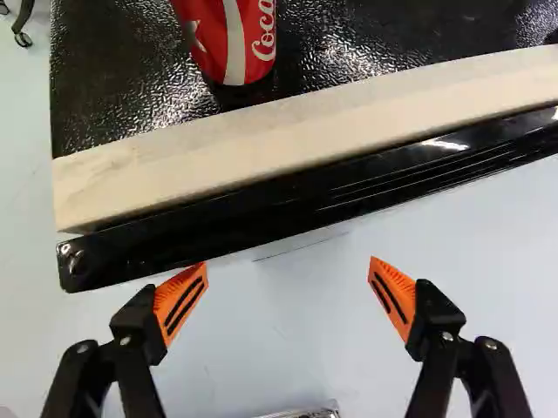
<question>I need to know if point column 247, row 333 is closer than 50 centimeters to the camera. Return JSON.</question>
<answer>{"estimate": false}</answer>
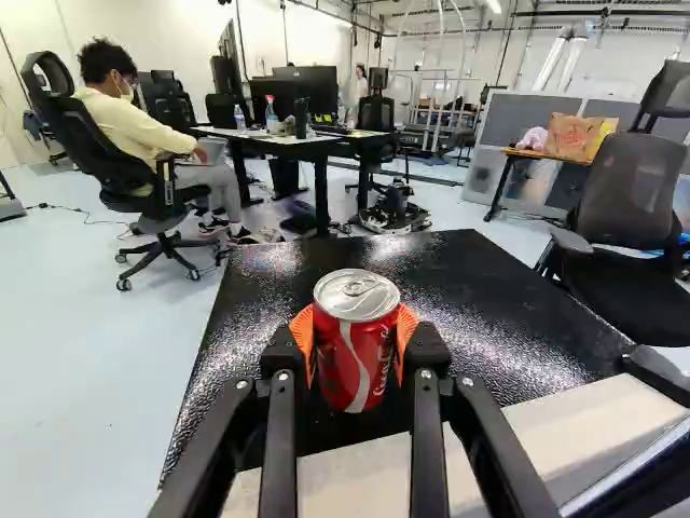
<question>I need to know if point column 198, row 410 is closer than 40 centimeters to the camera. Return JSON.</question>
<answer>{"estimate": true}</answer>
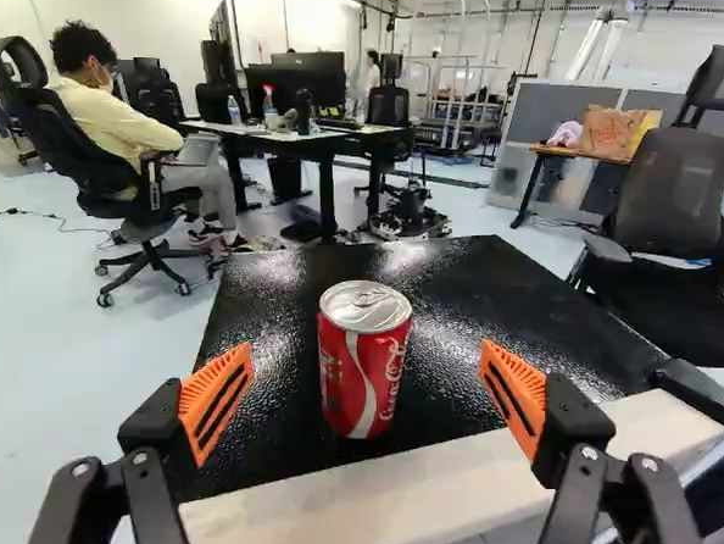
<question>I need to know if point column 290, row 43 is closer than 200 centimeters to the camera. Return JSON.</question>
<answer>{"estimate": false}</answer>
